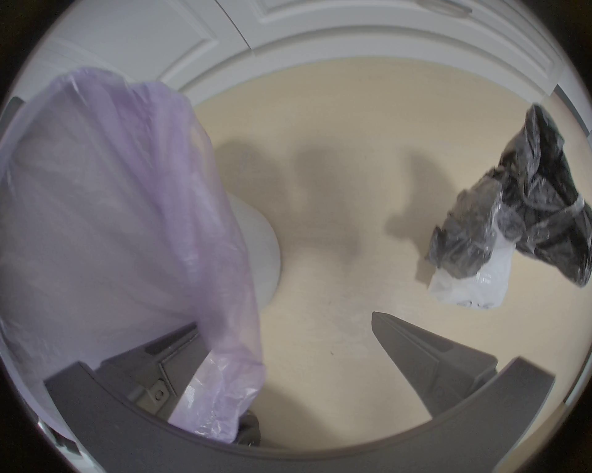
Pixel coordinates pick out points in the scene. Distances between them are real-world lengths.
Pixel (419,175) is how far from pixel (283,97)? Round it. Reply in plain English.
Pixel (283,97) and pixel (419,175) sit about 29 centimetres from each other.

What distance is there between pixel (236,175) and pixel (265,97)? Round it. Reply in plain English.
The distance separating pixel (236,175) and pixel (265,97) is roughly 19 centimetres.

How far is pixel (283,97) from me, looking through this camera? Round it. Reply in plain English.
The depth of pixel (283,97) is 26 centimetres.

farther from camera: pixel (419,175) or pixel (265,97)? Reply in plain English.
Looking at pixel (419,175) and pixel (265,97), the one further back is pixel (265,97).

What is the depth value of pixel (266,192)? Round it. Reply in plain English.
Pixel (266,192) appears at a camera distance of 24 centimetres.

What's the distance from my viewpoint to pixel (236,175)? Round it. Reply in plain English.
In this image, the depth of pixel (236,175) is roughly 27 centimetres.

